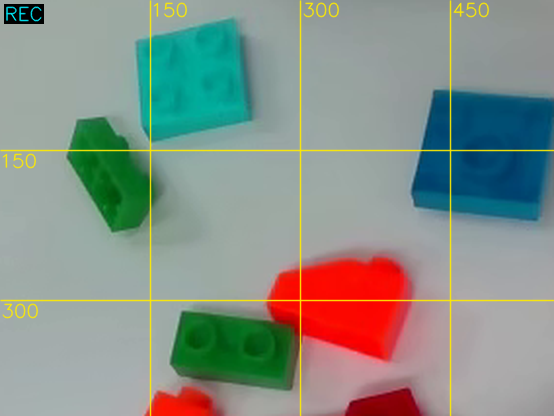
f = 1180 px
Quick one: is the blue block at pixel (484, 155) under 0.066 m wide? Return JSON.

{"answer": true}

